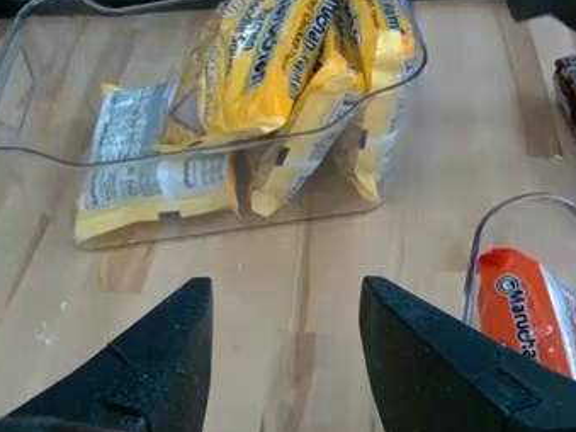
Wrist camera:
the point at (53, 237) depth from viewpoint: 38 cm
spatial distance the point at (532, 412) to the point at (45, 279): 35 cm
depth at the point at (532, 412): 6 cm
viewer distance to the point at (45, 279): 36 cm
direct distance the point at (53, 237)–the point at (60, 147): 10 cm
